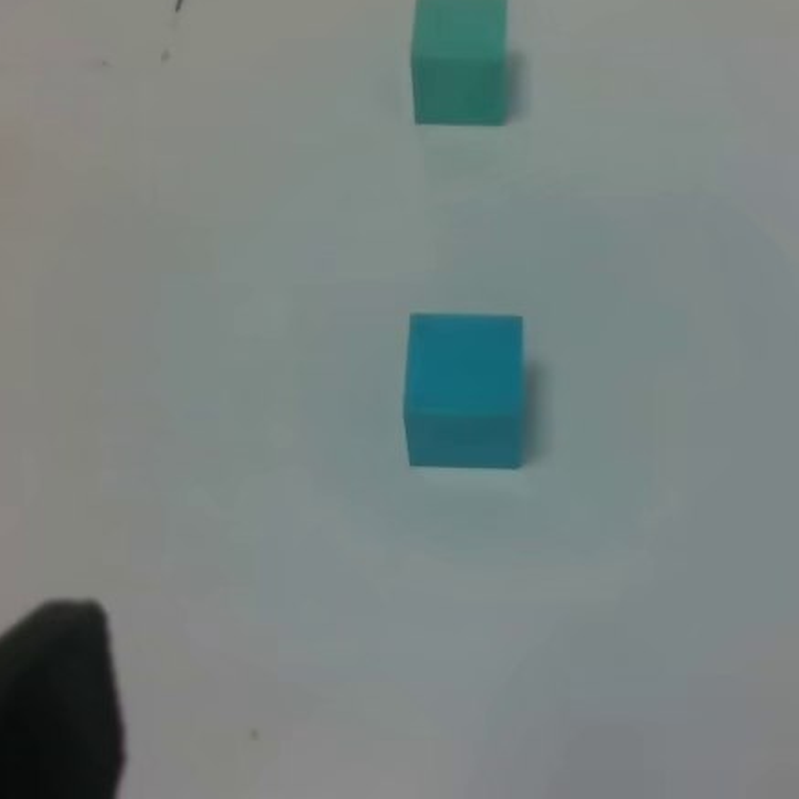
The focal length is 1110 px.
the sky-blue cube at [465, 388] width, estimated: 1.6in
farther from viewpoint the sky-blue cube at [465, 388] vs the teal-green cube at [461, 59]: the teal-green cube
